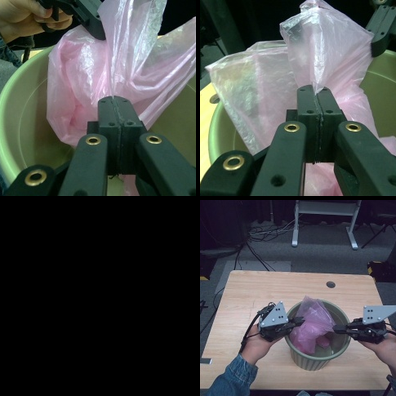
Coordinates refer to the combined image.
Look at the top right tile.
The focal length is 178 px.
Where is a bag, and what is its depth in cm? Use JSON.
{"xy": [259, 89], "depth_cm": 15.2}
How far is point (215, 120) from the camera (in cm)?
15.5
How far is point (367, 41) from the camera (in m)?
0.15
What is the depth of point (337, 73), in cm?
13.5
